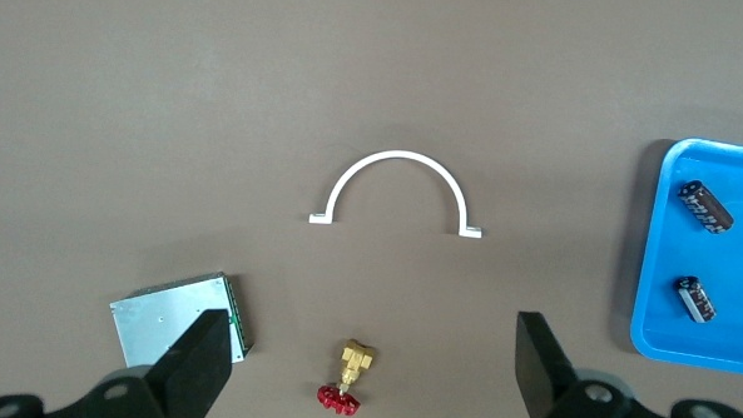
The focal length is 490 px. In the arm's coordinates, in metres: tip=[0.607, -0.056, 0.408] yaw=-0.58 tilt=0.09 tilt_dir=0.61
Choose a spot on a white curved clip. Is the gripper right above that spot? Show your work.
White curved clip: at (317, 218)
Going straight down, the gripper lands at: (384, 205)
Gap right in the picture ≈ -0.077 m
Gap up in the picture ≈ -0.011 m
Picture right, in the arm's axes = (cos(yaw), sin(yaw)) = (cos(-0.58), sin(-0.58)) = (0.836, -0.548)
Picture up, in the arm's axes = (-sin(yaw), cos(yaw)) = (0.548, 0.836)
Move = gap right × picture right + gap up × picture up = -0.077 × (0.836, -0.548) + (-0.011) × (0.548, 0.836) = (-0.070, 0.033) m
New position = tip + move = (0.607, -0.056) + (-0.070, 0.033) = (0.537, -0.023) m
Distance to move = √((-0.070)² + 0.033²) = 0.077 m
Lined up (within 0.02 m)? 0.077 ≥ 0.02, so no
